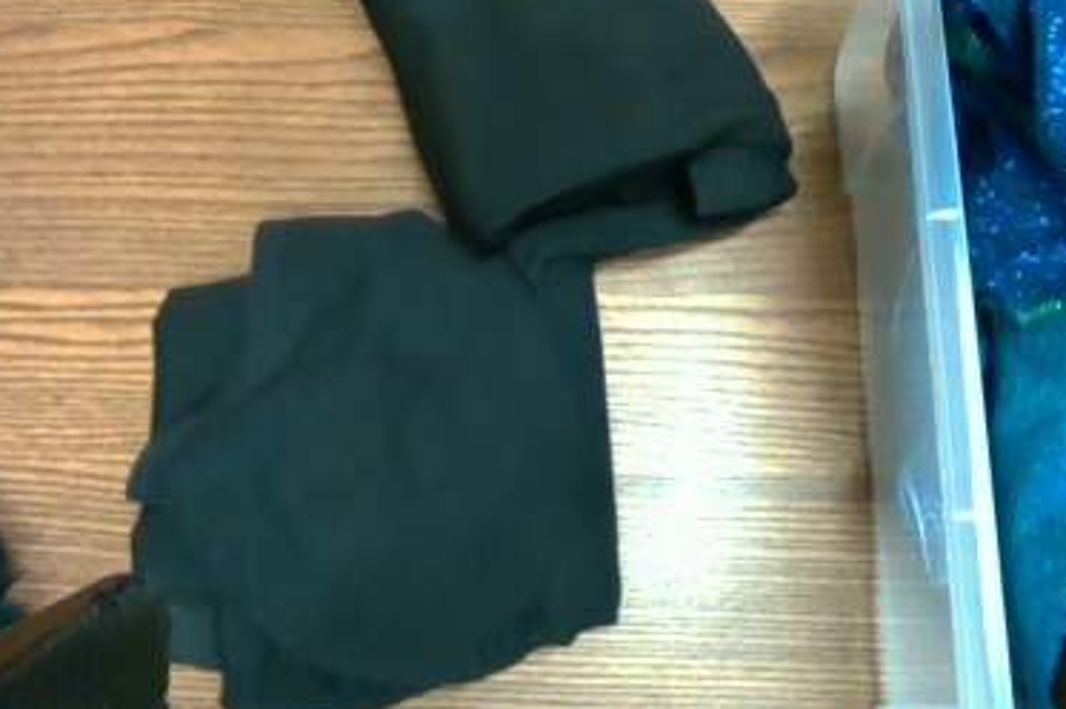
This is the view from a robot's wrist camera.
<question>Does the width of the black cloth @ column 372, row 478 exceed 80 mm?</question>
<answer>Yes.</answer>
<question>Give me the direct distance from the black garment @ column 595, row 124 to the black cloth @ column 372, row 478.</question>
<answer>147 mm.</answer>
